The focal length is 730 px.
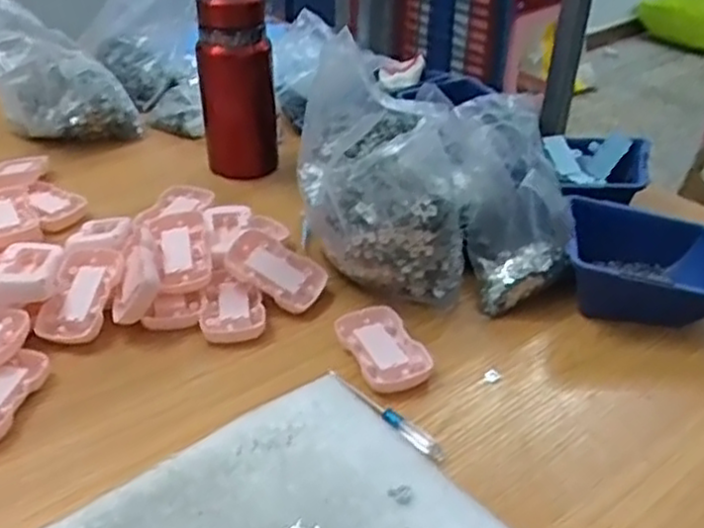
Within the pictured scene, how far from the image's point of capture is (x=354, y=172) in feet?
1.93

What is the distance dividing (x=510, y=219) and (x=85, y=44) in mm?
684

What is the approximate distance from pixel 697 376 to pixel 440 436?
0.701ft

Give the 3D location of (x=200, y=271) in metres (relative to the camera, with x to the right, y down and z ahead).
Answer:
(-0.133, 0.007, 0.637)

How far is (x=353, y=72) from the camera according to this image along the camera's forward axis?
62.5 centimetres

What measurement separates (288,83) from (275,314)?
1.335ft

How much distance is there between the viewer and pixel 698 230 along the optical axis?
2.103ft

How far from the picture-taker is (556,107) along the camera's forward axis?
826 mm

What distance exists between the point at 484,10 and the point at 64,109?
103.0 cm

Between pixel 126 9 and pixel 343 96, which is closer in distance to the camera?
pixel 343 96

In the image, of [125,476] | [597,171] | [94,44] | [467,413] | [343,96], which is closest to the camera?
[125,476]

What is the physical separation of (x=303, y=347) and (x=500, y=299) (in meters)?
0.17

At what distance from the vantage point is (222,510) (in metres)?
0.46

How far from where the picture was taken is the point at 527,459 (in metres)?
0.51

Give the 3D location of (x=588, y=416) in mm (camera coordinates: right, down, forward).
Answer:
(175, 113, 537)

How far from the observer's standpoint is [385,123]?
671 mm

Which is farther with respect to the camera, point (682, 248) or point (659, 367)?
point (682, 248)

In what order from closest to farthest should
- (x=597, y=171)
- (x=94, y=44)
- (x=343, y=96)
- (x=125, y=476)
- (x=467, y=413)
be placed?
1. (x=125, y=476)
2. (x=467, y=413)
3. (x=343, y=96)
4. (x=597, y=171)
5. (x=94, y=44)

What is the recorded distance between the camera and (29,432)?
0.51m

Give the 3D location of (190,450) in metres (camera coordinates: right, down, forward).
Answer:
(-0.111, 0.129, 0.501)

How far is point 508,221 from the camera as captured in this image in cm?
63.4

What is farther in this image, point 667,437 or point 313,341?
point 313,341

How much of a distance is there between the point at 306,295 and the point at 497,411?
0.20 m
